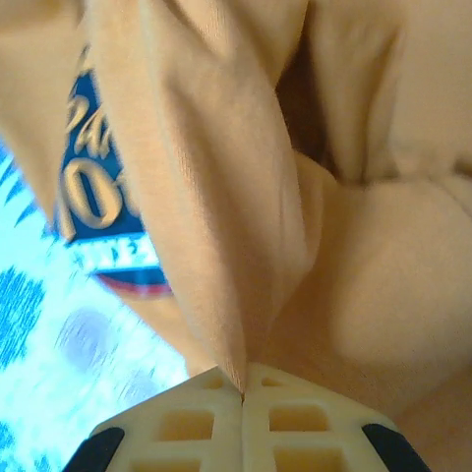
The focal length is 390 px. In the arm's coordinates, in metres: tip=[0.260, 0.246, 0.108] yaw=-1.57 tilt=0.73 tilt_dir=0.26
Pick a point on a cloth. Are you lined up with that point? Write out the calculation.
Cloth: at (335, 231)
Going straight down, the gripper lands at: (284, 360)
Error right in the image ≈ 0.026 m
Error up in the image ≈ 0.048 m
Image right, in the arm's axes = (cos(yaw), sin(yaw)) = (cos(-1.57), sin(-1.57)) = (0.001, -1.000)
Image up, in the arm's axes = (-sin(yaw), cos(yaw)) = (1.000, 0.001)
Move = error right × image right + error up × image up = 0.026 × (0.001, -1.000) + 0.048 × (1.000, 0.001) = (0.048, -0.026) m
Target = tip + move = (0.260, 0.246) + (0.048, -0.026) = (0.308, 0.220) m
Length of the move = √(0.048² + (-0.026)²) = 0.055 m
Lined up (within 0.02 m)? 0.055 ≥ 0.02, so no
